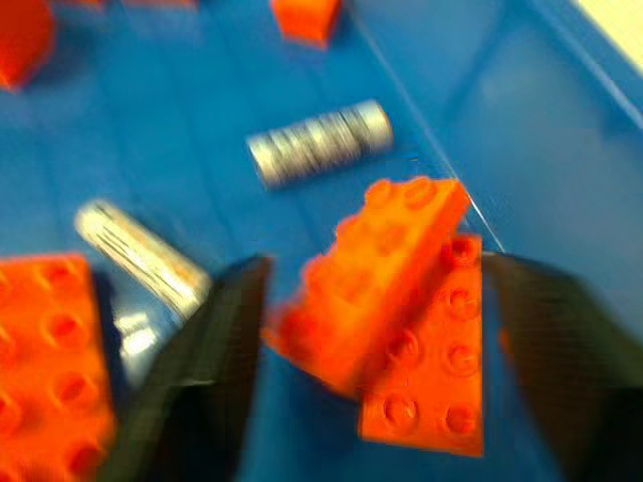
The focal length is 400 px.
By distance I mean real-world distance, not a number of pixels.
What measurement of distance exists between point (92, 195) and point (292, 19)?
0.103m

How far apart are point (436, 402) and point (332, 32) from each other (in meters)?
0.149

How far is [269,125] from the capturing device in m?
0.145

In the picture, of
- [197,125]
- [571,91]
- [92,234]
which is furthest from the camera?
[197,125]

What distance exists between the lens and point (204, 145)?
140 mm

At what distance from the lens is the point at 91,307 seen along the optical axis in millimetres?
104

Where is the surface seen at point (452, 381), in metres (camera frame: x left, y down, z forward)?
(-0.033, 0.034, 0.096)

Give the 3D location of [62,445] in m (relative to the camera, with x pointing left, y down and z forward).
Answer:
(0.057, 0.046, 0.087)

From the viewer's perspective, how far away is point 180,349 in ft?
0.214

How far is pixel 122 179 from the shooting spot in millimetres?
133

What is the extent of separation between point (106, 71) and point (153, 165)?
48 mm

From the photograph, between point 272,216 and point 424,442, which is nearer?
point 424,442

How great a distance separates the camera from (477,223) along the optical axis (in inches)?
5.17

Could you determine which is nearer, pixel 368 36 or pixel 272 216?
pixel 272 216

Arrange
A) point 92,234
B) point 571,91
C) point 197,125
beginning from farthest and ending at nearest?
1. point 197,125
2. point 92,234
3. point 571,91

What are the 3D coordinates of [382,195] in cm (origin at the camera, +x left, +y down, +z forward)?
(-1.9, -1.3, 11.7)

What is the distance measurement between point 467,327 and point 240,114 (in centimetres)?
10.6

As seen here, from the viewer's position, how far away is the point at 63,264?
0.107 meters

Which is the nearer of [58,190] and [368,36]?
[58,190]

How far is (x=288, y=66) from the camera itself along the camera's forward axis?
0.519 ft

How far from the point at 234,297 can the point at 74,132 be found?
0.350 feet

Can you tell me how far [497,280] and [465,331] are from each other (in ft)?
0.048

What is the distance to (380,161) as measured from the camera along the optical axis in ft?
0.466
